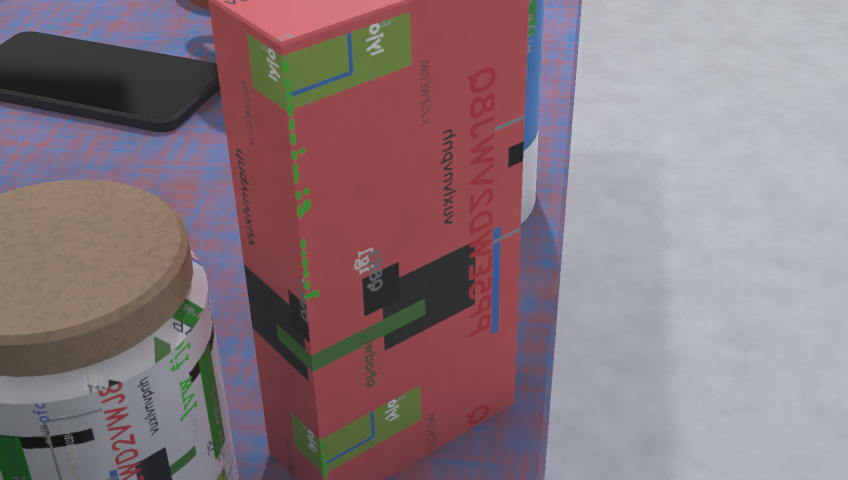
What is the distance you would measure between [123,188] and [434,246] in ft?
0.33

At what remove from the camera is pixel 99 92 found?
0.65 metres

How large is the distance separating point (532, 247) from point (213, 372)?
0.21m

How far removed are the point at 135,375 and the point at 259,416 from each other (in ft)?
0.42

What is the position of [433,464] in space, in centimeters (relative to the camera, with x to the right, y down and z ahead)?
(0.3, 8.2, 42.9)

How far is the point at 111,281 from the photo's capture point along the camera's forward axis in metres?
0.33

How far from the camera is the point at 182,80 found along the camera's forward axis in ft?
2.16

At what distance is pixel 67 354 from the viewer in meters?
0.32

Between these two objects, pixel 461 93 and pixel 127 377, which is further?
pixel 461 93

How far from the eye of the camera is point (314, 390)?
37.6 cm

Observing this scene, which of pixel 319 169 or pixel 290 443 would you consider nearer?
pixel 319 169

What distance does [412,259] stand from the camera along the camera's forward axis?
376 millimetres

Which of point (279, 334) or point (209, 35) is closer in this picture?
point (279, 334)

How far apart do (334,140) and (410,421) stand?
127mm

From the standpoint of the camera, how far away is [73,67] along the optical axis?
67.3 centimetres

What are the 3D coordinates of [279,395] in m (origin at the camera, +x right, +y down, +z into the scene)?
(-0.050, 0.053, 0.403)

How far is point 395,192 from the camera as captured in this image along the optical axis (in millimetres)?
357
